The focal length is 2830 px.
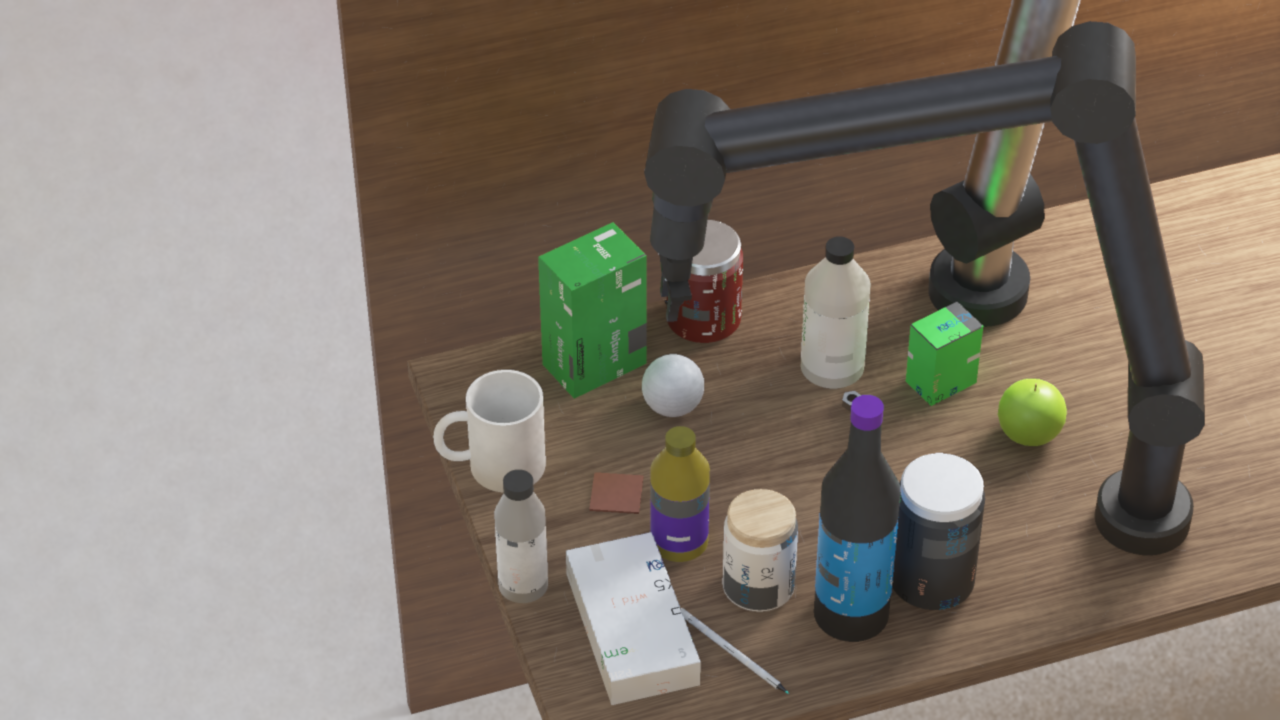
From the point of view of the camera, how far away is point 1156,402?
274.7cm

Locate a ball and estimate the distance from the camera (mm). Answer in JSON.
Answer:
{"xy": [673, 385], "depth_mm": 2991}

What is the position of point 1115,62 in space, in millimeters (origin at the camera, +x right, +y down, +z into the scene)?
(420, -263, 2496)

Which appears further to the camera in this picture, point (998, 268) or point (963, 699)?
point (963, 699)

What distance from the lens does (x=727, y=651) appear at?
2.810 m

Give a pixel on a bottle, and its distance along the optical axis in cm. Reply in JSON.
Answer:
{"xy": [857, 532], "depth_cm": 270.3}

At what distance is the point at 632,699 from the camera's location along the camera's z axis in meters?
2.768

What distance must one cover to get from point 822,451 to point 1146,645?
3.287 ft

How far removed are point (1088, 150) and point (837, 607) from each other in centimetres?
53.6

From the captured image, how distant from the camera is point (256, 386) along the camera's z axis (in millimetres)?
4173

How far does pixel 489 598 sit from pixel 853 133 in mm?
1248

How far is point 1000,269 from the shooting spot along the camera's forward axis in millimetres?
3103

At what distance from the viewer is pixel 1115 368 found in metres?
3.087

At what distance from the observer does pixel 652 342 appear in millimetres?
3117

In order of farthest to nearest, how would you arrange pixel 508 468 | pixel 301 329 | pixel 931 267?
pixel 301 329
pixel 931 267
pixel 508 468

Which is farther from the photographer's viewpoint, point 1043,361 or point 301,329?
point 301,329

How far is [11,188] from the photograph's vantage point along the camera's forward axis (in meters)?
4.481

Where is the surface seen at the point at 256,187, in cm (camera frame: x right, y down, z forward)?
(-60.8, -27.3, 448.1)

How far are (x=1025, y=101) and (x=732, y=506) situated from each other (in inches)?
20.89
